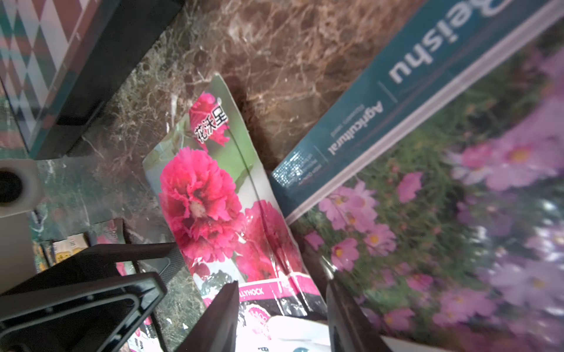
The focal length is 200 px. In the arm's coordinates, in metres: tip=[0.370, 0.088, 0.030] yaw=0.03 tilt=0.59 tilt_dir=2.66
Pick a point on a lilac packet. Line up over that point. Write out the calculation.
Lilac packet: at (427, 213)
Going straight down, the gripper lands at: (291, 279)
Gap right in the picture ≈ 0.052 m
Gap up in the picture ≈ 0.044 m
Picture right, in the arm's axes = (cos(yaw), sin(yaw)) = (cos(0.03), sin(0.03)) = (1.000, 0.030)
Picture up, in the arm's axes = (-sin(yaw), cos(yaw)) = (-0.030, 1.000)
Move = gap right * picture right + gap up * picture up = 0.052 * (1.000, 0.030) + 0.044 * (-0.030, 1.000) = (0.051, 0.046) m
Target = tip + move = (0.370, 0.088) + (0.051, 0.046) = (0.421, 0.134) m
Length of the move = sqrt(0.051^2 + 0.046^2) = 0.069 m
Lined up to begin with (within 0.02 m)? 0.069 >= 0.02, so no
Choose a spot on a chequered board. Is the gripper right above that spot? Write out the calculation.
Chequered board: at (46, 61)
Going straight down, the gripper lands at: (291, 279)
Gap right in the picture ≈ -0.189 m
Gap up in the picture ≈ 0.121 m
Picture right, in the arm's axes = (cos(yaw), sin(yaw)) = (cos(0.03), sin(0.03)) = (1.000, 0.030)
Picture up, in the arm's axes = (-sin(yaw), cos(yaw)) = (-0.030, 1.000)
Move = gap right * picture right + gap up * picture up = -0.189 * (1.000, 0.030) + 0.121 * (-0.030, 1.000) = (-0.193, 0.115) m
Target = tip + move = (0.370, 0.088) + (-0.193, 0.115) = (0.177, 0.203) m
Length of the move = sqrt((-0.193)^2 + 0.115^2) = 0.225 m
Lined up (within 0.02 m)? 0.225 >= 0.02, so no
